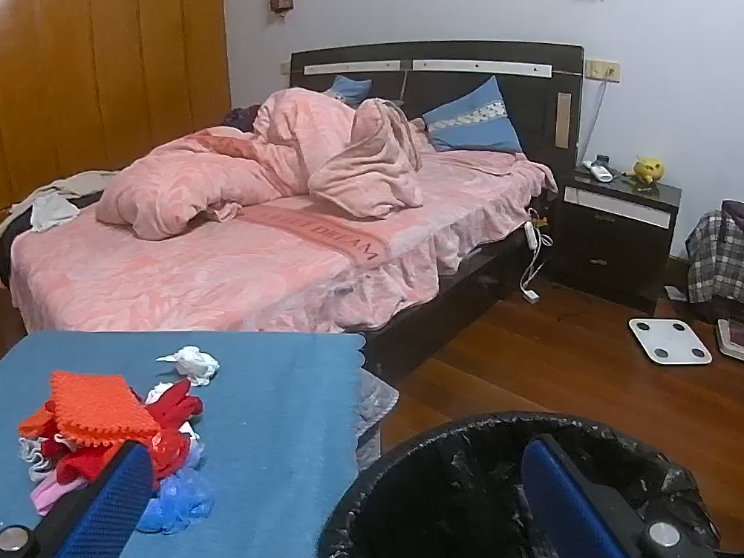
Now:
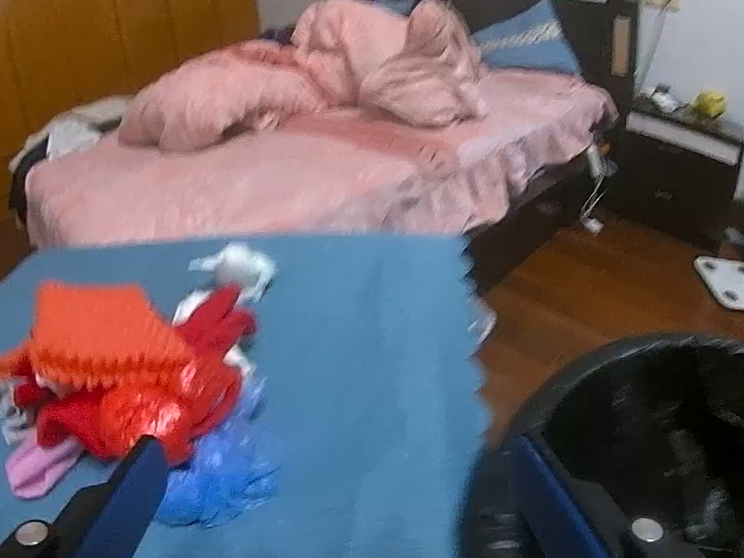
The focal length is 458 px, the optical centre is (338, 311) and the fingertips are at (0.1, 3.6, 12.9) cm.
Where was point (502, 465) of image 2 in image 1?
[347, 503]
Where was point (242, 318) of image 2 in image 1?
[192, 402]
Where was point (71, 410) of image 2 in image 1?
[81, 459]
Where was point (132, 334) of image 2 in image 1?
[119, 411]
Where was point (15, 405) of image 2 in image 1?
[40, 455]
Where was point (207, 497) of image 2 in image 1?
[167, 514]
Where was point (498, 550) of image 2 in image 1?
[335, 548]
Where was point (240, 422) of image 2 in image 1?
[188, 469]
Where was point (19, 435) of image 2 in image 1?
[42, 475]
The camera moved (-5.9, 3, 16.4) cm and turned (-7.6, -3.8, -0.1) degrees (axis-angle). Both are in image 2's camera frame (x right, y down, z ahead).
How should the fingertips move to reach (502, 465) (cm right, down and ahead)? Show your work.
Match in image 1: (347, 503)
Lens distortion: too large to triangulate
Depth ≈ 23.4 cm
Right of the camera ≈ 9.2 cm
Down from the camera ≈ 8.6 cm
Offset = (right, down, depth) − fingertips = (9.2, 8.6, 23.4) − (0.1, 3.6, 12.9) = (9.1, 5.0, 10.5) cm
Would the fingertips close on that exact spot? no
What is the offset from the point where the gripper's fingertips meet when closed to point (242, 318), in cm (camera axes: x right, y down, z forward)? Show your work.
Match in image 1: (192, 402)
Lens distortion: too large to triangulate
Depth ≈ 32.0 cm
Right of the camera = (x − centre x) × depth / focal length = (242 − 338) × 32.0 / 458 = -6.7 cm
Down from the camera = (y − centre y) × depth / focal length = (318 − 311) × 32.0 / 458 = 0.5 cm
Offset = (right, down, depth) − fingertips = (-6.7, 0.5, 32.0) − (0.1, 3.6, 12.9) = (-6.8, -3.1, 19.1) cm
Would the fingertips close on that exact spot? no
